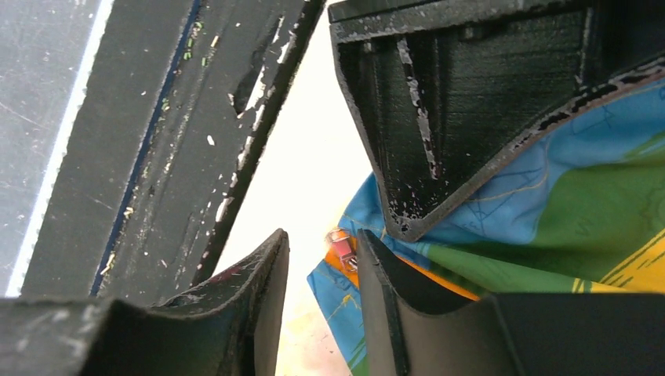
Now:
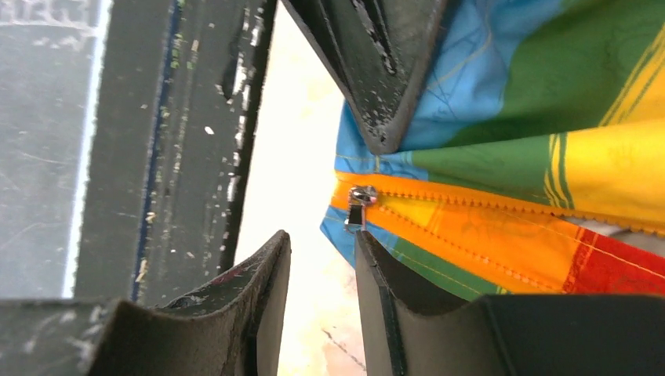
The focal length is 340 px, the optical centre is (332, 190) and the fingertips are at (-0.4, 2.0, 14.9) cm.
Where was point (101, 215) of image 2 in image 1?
[74, 195]
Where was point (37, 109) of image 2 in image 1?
[20, 56]
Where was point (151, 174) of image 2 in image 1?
[138, 168]
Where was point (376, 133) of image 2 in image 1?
[399, 221]
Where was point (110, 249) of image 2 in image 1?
[78, 234]
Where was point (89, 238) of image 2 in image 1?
[56, 215]
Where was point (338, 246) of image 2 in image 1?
[320, 302]
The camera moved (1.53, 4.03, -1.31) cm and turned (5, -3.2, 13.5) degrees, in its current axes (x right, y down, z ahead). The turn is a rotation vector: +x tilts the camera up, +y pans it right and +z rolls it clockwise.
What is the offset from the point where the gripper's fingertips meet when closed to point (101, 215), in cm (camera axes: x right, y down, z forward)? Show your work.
Match in image 1: (74, 195)
Lens distortion: small
Corrected for the turn = (74, 195) rotated by (-5, 3.2, -13.5) degrees = (111, 280)
Parallax in y = 280 - 215 = 65 px
Pixels from centre = 280 - 190 = 90 px
Depth = (focal length · move down - pixels from centre · move ahead) / parallax = (340 · 4.03 - 90 · (-1.31)) / 65 = (1370.2 - (-117.9)) / 65 = 1488.1 / 65 = 22.9 cm
Right of the camera ≈ -15.8 cm
Down from the camera ≈ 1.7 cm
From the fingertips = (right, down, depth) - fingertips = (-15.8, 1.7, 22.9) - (-0.4, 2.0, 14.9) = (-15.4, -0.3, 8.0) cm
Is that point where the fingertips would close? no
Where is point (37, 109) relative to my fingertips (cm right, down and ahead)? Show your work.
Match in image 1: (20, 56)
Lens distortion: small
Corrected for the turn = (20, 56) rotated by (-5, 3.2, -13.5) degrees = (42, 163)
Parallax in y = 163 - 109 = 54 px
Pixels from centre = 163 - 190 = -27 px
Depth = (focal length · move down - pixels from centre · move ahead) / parallax = (340 · 4.03 - (-27) · (-1.31)) / 54 = (1370.2 - 35.37) / 54 = 1334.83 / 54 = 24.7 cm
Right of the camera ≈ -21.8 cm
Down from the camera ≈ -6.0 cm
From the fingertips = (right, down, depth) - fingertips = (-21.8, -6.0, 24.7) - (-0.4, 2.0, 14.9) = (-21.4, -8.0, 9.8) cm
Is that point where the fingertips would close? no
